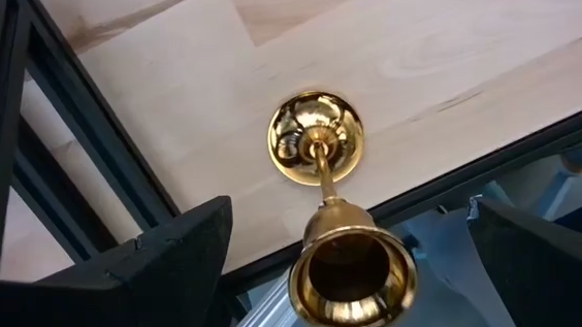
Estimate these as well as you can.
Determine the left-right offset of the candle stick holder near [319, 152] from the fingertips. Use cm. A rough figure will do.
left: 1 cm
Along the gripper's pointing direction, how far is the fingertip plane from the candle stick holder near [319, 152]?
a: 18 cm
b: 55 cm
c: 31 cm
d: 10 cm
d
